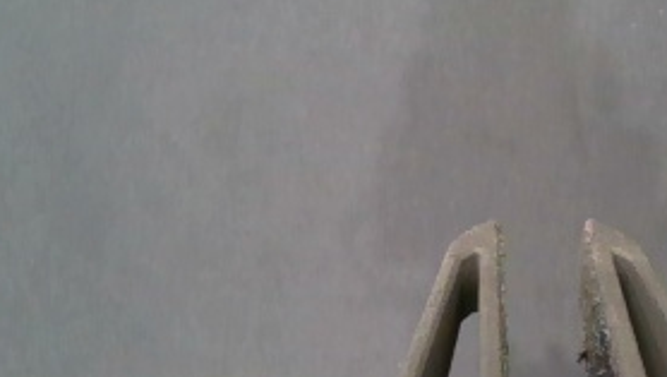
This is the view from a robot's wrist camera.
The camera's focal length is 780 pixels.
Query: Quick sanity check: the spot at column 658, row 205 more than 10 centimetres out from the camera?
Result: Yes
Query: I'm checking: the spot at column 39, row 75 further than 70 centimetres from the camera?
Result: No
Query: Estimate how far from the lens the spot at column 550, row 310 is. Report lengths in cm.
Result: Somewhere near 29.0 centimetres.
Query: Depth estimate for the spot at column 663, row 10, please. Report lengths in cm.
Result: About 30.1 centimetres from the camera.
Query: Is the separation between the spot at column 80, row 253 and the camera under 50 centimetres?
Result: Yes
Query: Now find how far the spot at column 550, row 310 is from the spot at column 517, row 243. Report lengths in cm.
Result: I'd say 2.9 centimetres.
